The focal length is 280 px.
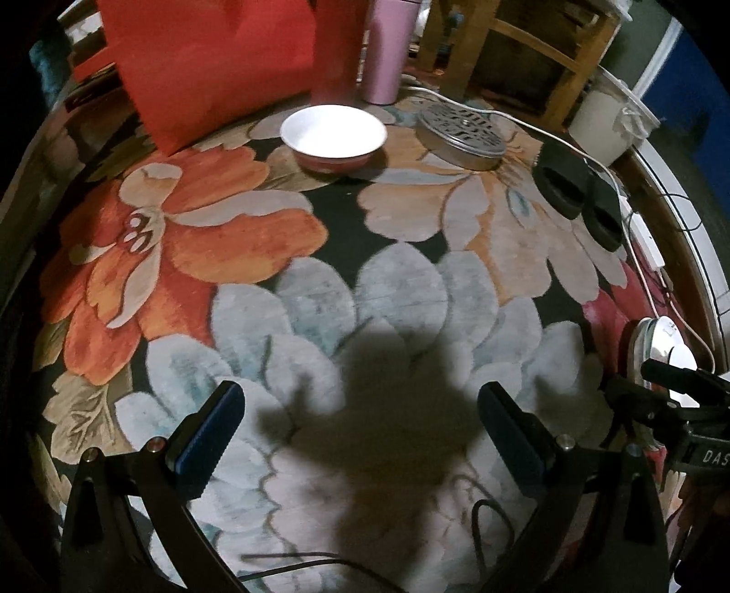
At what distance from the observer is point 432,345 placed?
8.81 inches

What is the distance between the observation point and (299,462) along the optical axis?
175 mm

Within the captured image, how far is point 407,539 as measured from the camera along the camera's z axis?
159 mm

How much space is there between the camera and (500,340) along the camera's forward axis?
234 millimetres

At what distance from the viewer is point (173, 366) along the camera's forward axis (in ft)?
0.607

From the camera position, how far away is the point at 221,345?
0.653 feet

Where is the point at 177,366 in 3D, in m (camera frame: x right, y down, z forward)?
(-0.148, 0.050, 0.186)

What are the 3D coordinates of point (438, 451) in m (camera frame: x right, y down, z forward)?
(0.057, 0.113, 0.191)

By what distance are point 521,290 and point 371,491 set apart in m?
0.235

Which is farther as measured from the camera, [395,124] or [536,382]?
[395,124]

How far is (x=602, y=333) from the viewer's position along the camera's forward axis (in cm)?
26.0

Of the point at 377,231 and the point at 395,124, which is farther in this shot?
the point at 395,124

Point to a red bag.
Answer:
[205, 59]

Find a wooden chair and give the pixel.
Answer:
(534, 44)

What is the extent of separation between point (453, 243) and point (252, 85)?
0.317 metres

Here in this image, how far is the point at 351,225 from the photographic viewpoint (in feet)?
0.850

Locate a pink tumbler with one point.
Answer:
[388,50]

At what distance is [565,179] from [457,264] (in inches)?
10.70

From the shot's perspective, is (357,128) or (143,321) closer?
(143,321)

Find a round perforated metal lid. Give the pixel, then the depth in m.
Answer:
(463, 130), 0.307 m

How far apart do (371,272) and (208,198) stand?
19.1 centimetres
